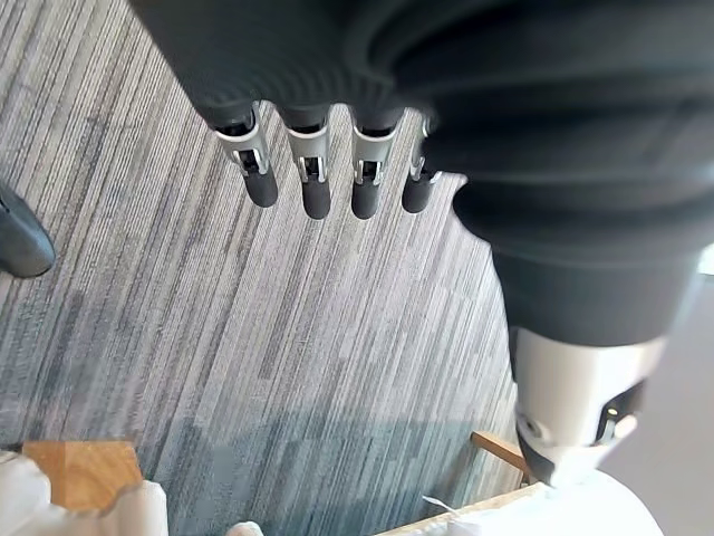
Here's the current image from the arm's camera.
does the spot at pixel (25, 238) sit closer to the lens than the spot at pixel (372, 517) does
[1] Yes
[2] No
[1] Yes
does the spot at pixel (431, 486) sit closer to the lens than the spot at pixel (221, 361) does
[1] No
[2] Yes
[1] No
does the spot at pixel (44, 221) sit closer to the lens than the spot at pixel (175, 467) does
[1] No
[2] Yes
[2] Yes
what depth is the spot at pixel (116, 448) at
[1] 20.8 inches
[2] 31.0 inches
[1] 20.8 inches
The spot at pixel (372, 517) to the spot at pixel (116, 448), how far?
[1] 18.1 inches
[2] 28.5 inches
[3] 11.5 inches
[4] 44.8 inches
[2] 28.5 inches
